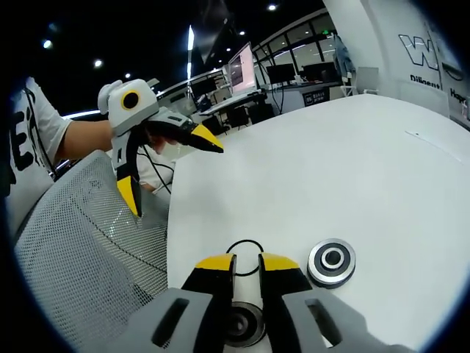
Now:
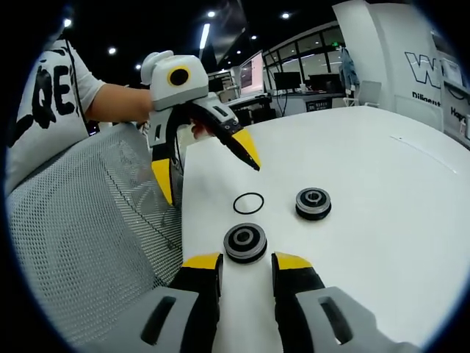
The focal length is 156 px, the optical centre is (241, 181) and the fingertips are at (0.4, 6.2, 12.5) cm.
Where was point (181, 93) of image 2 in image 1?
[135, 114]
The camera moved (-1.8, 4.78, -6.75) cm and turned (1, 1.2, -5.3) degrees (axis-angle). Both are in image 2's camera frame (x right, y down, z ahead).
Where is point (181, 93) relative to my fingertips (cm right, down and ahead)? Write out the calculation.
Match in image 1: (135, 114)
Lens distortion: too large to triangulate
Depth ≈ 16.0 cm
Right of the camera ≈ -7.5 cm
Down from the camera ≈ -10.9 cm
Offset = (right, down, depth) - fingertips = (-7.5, -10.9, 16.0) - (0.4, 6.2, 12.5) = (-7.9, -17.1, 3.5) cm
If I closed now, would that point be between the fingertips? no
